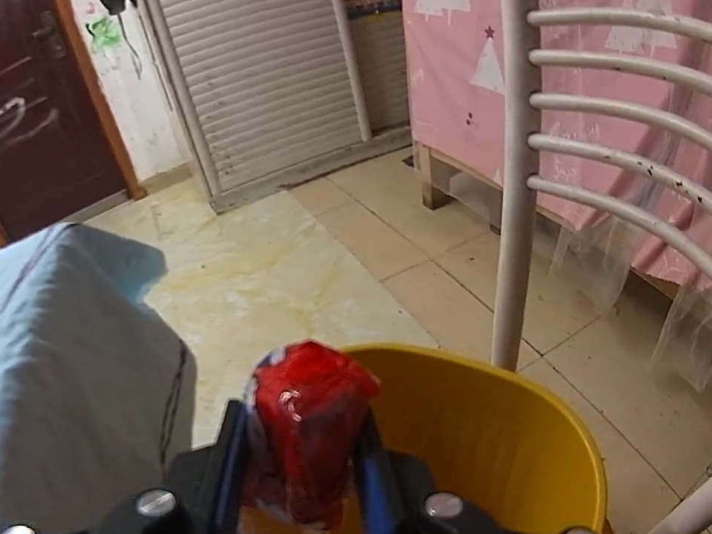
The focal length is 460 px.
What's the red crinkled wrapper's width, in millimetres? 26 millimeters
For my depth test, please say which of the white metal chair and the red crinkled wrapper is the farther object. The white metal chair
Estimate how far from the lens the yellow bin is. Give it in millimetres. 275 millimeters
